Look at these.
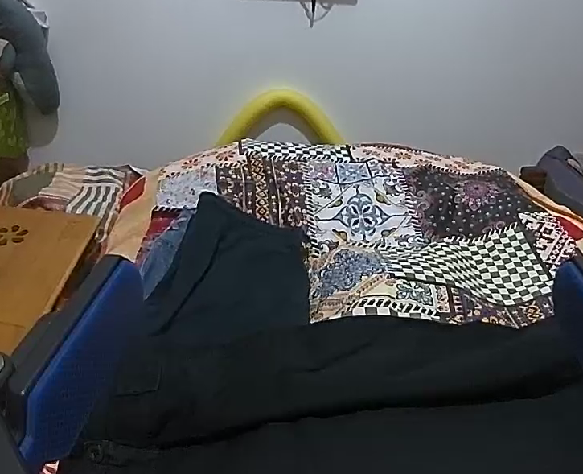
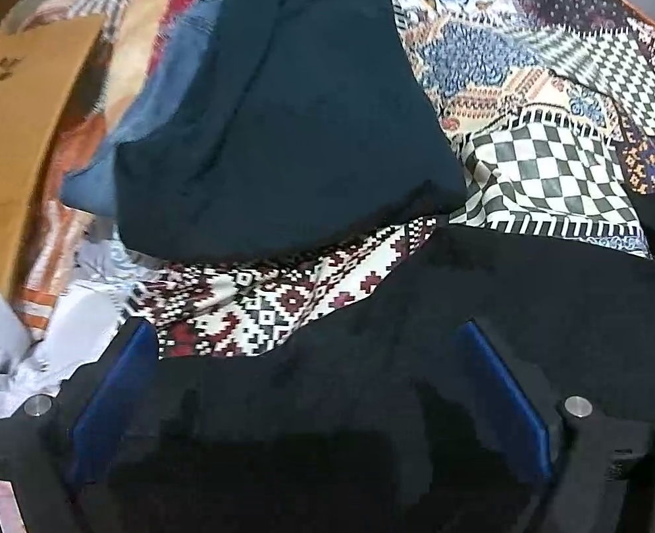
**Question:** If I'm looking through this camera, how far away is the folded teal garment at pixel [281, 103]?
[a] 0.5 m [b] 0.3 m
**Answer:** b

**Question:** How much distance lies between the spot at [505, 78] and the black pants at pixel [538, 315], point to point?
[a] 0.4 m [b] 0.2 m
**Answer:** b

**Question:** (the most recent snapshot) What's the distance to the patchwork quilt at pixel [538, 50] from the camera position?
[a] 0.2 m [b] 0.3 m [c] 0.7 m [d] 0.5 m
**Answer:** b

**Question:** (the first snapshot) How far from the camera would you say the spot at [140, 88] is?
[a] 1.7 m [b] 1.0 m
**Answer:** a

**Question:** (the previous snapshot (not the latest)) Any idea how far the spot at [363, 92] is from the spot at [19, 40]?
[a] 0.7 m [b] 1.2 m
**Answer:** b

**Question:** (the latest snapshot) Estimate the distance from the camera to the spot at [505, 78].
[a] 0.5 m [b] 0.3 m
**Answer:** b

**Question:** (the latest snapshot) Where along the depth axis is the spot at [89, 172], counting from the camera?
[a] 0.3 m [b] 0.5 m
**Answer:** a

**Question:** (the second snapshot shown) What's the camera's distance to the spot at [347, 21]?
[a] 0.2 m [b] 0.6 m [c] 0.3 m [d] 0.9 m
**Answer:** c

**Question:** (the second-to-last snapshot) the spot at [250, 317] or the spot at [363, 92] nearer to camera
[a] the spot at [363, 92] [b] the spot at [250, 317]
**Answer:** b

